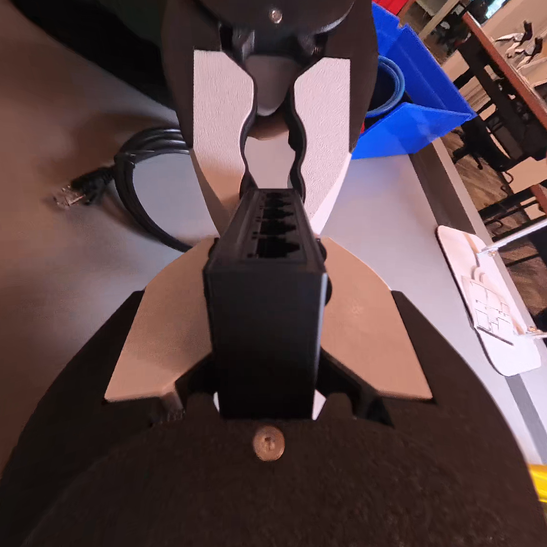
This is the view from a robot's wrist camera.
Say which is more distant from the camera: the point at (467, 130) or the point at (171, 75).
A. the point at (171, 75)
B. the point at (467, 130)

B.

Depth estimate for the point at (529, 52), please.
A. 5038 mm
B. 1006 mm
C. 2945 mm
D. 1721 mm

D.

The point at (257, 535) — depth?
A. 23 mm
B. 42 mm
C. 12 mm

B.

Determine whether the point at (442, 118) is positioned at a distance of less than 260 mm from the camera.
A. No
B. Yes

A.

